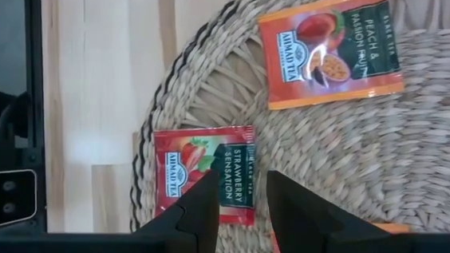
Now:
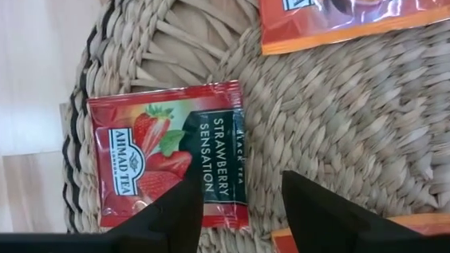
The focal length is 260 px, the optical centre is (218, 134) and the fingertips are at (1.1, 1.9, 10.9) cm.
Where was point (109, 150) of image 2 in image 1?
[164, 166]
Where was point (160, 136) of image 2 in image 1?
[199, 158]
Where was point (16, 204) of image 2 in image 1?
[97, 201]
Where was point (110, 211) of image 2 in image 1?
[161, 207]
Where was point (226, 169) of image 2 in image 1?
[241, 184]
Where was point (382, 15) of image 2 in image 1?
[347, 88]
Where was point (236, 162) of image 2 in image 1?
[248, 179]
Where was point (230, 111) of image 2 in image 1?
[245, 145]
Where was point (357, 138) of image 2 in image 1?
[332, 168]
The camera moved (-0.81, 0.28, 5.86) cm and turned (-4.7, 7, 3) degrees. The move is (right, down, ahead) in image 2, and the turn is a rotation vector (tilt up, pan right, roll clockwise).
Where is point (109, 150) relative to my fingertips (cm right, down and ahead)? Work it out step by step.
In image 1: (164, 166)
Lens distortion: small
Corrected for the turn = (164, 166) rotated by (4.7, -7, -3) degrees = (132, 149)
Disparity in x = 132 − 109 = 23 px
Pixels from centre = 132 − 218 = -86 px
Depth = (focal length × move right − pixels from centre × move ahead) / disparity = (260 × (-0.81) − (-86) × 5.86) / 23 = (-210.6 − (-503.96)) / 23 = 293.36 / 23 = 12.8 cm
Right of the camera = (x − centre x) × depth / focal length = (109 − 218) × 12.8 / 260 = -5.4 cm
Down from the camera = (y − centre y) × depth / focal length = (150 − 134) × 12.8 / 260 = 0.8 cm
Offset = (right, down, depth) − fingertips = (-5.4, 0.8, 12.8) − (1.1, 1.9, 10.9) = (-6.5, -1.1, 1.9) cm
Between the fingers? no
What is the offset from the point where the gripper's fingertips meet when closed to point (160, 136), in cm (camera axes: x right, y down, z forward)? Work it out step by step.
In image 1: (199, 158)
Lens distortion: small
Corrected for the turn = (199, 158) rotated by (4.7, -7, -3) degrees = (168, 139)
Disparity in x = 168 − 160 = 8 px, too small to triangulate
Estimated depth ≈ 12.0 cm
Right of the camera = (x − centre x) × depth / focal length = (160 − 218) × 12.0 / 260 = -2.7 cm
Down from the camera = (y − centre y) × depth / focal length = (136 − 134) × 12.0 / 260 = 0.1 cm
Offset = (right, down, depth) − fingertips = (-2.7, 0.1, 12.0) − (1.1, 1.9, 10.9) = (-3.8, -1.8, 1.1) cm
Between the fingers? no
